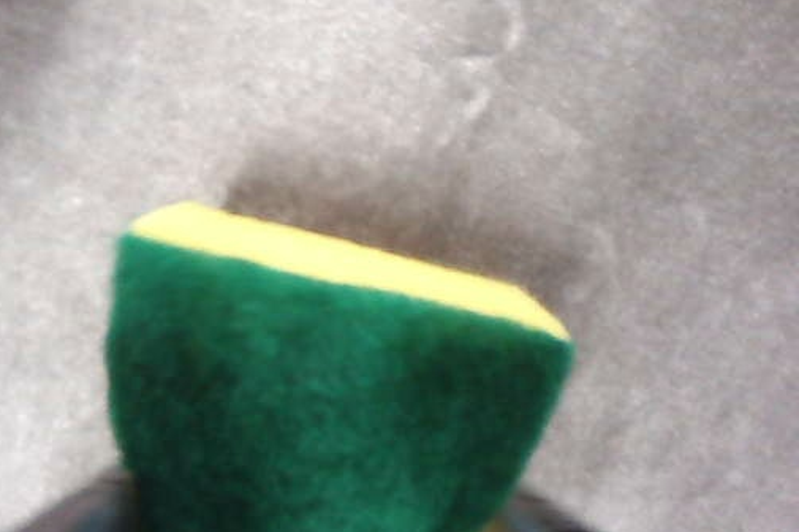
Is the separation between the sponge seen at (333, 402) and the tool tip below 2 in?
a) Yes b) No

a

